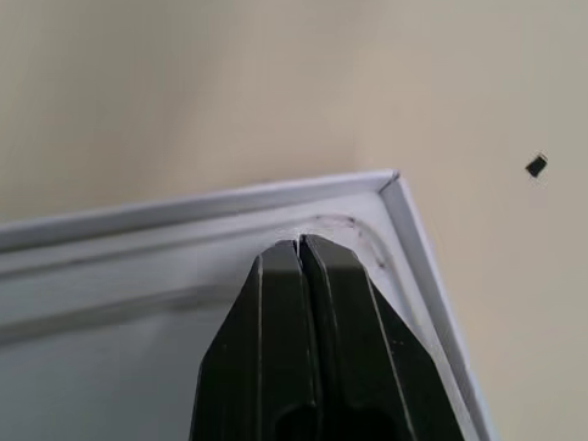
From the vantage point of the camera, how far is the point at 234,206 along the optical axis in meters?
0.107

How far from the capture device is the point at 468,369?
4.27 inches

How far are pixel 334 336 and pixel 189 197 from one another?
5.0cm

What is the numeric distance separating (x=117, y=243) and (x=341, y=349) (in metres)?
0.056

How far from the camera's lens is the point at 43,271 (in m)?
0.090

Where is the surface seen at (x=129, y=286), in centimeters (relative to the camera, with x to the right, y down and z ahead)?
(-3.3, 1.3, 9.4)

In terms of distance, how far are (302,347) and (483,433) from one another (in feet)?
0.216

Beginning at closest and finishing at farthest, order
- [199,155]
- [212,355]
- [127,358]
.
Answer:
[212,355] → [127,358] → [199,155]

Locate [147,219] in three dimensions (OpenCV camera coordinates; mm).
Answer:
(-31, 0, 99)

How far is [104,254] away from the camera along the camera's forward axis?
9.5cm

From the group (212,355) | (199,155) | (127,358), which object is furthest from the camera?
(199,155)

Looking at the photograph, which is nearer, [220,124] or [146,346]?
[146,346]

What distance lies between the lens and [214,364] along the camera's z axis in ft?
0.200

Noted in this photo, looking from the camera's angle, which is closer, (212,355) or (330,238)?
(212,355)

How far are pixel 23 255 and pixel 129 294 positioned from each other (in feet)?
0.071

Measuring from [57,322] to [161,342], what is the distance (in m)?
0.020

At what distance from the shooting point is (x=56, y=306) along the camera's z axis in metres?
0.088

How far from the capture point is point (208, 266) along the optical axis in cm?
10.1

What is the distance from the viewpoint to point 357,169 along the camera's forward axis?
0.140m

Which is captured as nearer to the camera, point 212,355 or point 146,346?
point 212,355

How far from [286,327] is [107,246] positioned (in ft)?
0.161

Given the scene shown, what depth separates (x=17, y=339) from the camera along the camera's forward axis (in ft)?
0.277

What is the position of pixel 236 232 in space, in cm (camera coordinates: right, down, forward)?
(-1.3, 0.3, 10.6)
